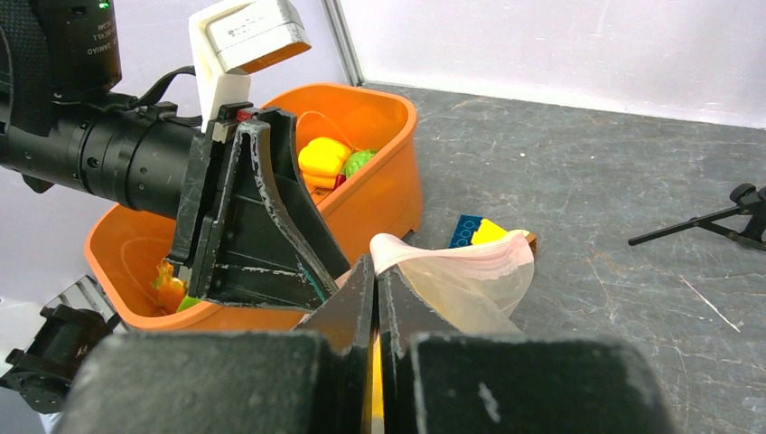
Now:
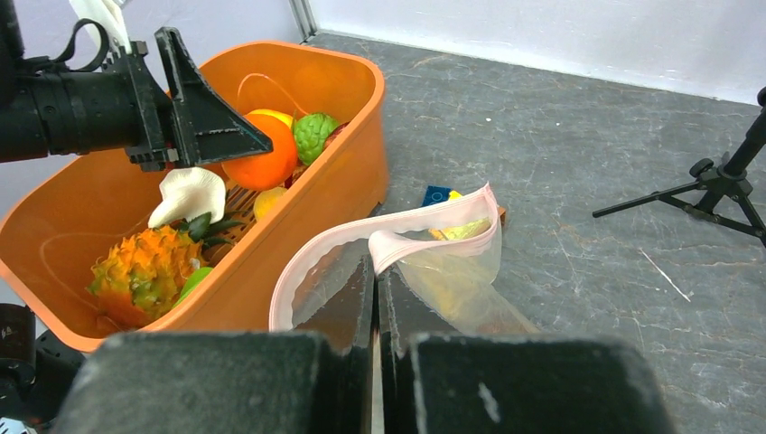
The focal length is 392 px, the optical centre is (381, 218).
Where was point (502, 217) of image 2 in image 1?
[533, 243]
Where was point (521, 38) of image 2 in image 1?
[555, 79]
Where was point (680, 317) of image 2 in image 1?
[728, 348]
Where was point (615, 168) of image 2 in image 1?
[653, 198]
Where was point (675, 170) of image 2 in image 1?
[718, 199]
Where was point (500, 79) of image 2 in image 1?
[535, 117]
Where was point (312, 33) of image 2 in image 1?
[360, 83]
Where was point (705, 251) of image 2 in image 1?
[755, 280]
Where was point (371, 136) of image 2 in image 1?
[404, 165]
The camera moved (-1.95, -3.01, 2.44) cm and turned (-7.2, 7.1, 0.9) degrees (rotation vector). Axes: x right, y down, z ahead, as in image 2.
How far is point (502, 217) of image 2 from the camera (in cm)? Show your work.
Same point in image 1: (533, 243)
Lens distortion: small
Without the rotation = (533, 243) rotated by (7.2, -7.1, -0.9) degrees = (479, 192)
Shift in y = 192 - 217 = -25 px
Pixels from centre = 192 - 218 = -26 px
Depth = (focal length × move down - pixels from centre × move ahead) / shift = (392 × (-3.01) - (-26) × 2.44) / (-25) = (-1179.92 - (-63.44)) / (-25) = -1116.48 / (-25) = 44.7 cm
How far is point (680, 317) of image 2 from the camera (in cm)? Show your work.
Same point in image 1: (728, 348)
Lens distortion: small
Without the rotation = (728, 348) rotated by (7.2, -7.1, -0.9) degrees = (642, 282)
Shift in x = 642 - 680 = -38 px
Pixels from centre = 642 - 381 = 261 px
Depth = (focal length × move right - pixels from centre × move ahead) / shift = (392 × (-1.95) - 261 × 2.44) / (-38) = (-764.4 - 636.84) / (-38) = -1401.24 / (-38) = 36.9 cm
